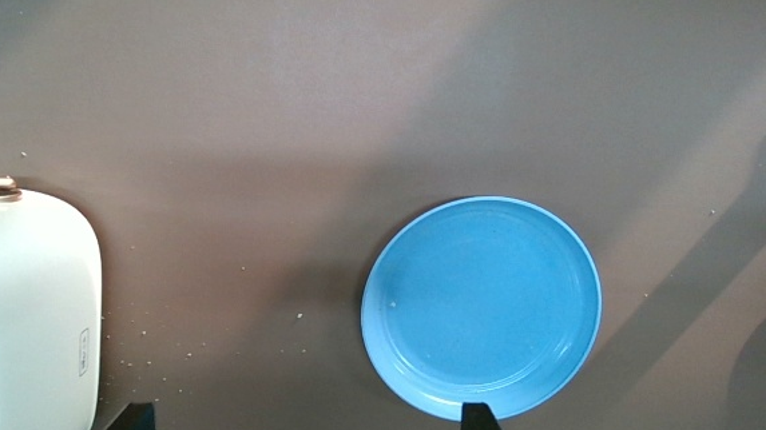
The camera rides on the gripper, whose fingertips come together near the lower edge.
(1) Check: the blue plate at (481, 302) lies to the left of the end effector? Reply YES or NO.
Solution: NO
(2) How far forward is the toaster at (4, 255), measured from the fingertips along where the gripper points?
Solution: 14.7 centimeters
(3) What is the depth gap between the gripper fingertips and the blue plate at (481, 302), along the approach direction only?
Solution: 28.0 centimeters
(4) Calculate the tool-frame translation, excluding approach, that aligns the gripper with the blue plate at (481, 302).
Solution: 13.0 centimeters to the right / 3.5 centimeters down
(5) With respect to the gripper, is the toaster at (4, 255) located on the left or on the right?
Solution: Left
